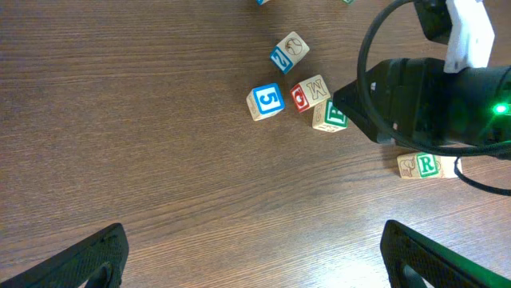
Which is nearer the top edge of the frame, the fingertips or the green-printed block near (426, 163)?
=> the green-printed block near (426, 163)
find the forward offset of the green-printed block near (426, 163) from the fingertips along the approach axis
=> 21.0 cm
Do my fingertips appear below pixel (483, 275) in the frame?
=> no
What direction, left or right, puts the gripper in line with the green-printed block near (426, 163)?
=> right
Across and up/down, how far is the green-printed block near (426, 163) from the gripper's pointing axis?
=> 21.5 cm right / 9.2 cm down
